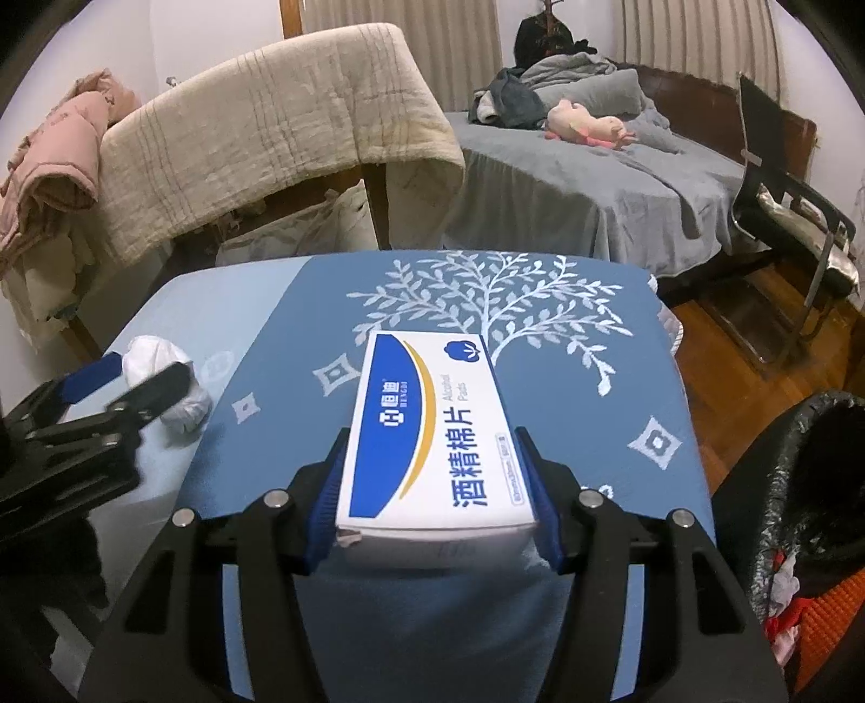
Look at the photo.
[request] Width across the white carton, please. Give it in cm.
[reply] 5.3 cm.
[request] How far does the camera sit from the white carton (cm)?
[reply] 8.7 cm.
